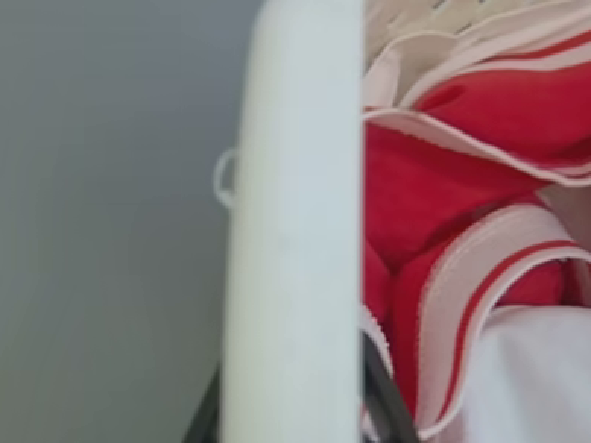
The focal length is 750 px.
[INFO] the point at (468, 285) depth estimate (inches): 5.8
[INFO] estimated depth of the point at (421, 229) (inches): 6.2
[INFO] 3D distance between the point at (508, 153) and the point at (468, 285) (inches): 1.1
[INFO] estimated depth of the point at (426, 11) (inches): 6.2
